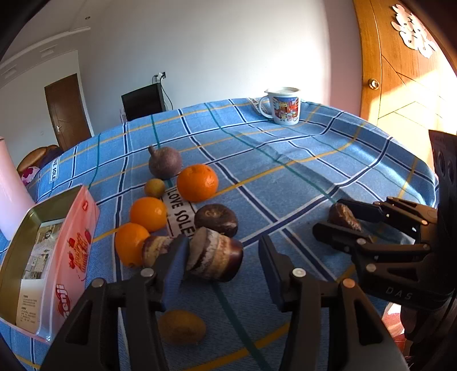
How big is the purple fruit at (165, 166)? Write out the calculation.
True size ≈ 4.8 cm
Opposite edges: (165, 146), (165, 180)
Size in the image = 180 - 146 = 34 px
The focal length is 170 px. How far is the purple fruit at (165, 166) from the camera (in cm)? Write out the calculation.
Distance = focal length · true size / size in the image = 170 · 4.8 / 34 = 24.0 cm
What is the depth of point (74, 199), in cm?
15.2
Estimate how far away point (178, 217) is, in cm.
18.0
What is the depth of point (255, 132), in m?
0.37
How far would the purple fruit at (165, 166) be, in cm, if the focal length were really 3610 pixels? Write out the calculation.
Distance = focal length · true size / size in the image = 3610 · 4.8 / 34 = 509.6 cm
